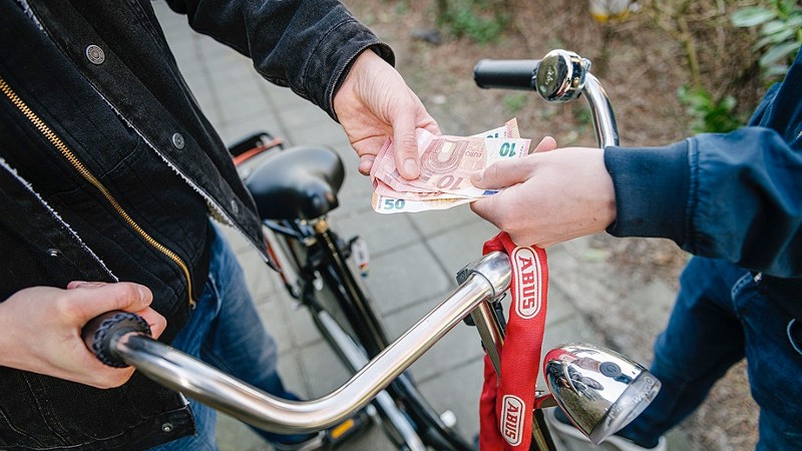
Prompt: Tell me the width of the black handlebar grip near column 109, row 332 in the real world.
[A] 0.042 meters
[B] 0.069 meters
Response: A

